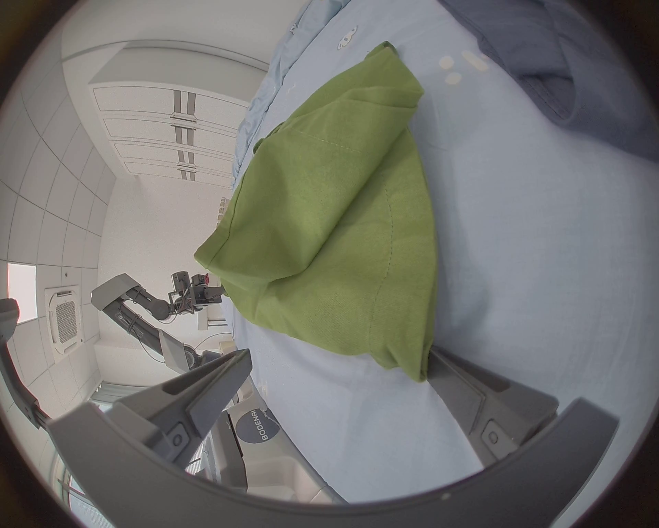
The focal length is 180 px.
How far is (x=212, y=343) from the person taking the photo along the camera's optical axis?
9.674 feet

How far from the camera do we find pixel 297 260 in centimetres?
14.0

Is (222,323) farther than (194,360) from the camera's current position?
Yes

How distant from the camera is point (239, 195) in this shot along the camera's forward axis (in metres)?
0.125

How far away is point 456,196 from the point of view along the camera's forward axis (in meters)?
0.065

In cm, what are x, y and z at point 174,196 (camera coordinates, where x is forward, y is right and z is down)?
(195.2, -220.8, -97.5)

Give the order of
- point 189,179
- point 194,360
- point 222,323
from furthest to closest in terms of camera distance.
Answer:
1. point 222,323
2. point 189,179
3. point 194,360

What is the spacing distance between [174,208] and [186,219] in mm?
259

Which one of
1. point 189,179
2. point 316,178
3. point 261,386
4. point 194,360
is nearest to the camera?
point 316,178

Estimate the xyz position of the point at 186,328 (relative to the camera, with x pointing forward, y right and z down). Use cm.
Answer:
(261.3, -261.3, 117.5)

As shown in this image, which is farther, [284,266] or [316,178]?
[284,266]

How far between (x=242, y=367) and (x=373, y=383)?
2.93 inches

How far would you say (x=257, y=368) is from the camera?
0.945ft

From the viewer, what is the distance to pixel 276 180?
4.55 inches

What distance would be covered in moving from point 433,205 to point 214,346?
13.332 feet

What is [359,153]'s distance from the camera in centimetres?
8.4

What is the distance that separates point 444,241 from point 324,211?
0.231ft

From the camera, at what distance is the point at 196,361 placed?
1.294 feet

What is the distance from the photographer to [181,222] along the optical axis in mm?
2272

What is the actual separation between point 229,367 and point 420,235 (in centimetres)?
10.6

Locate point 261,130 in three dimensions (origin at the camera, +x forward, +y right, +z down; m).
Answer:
(0.538, -0.249, -0.492)
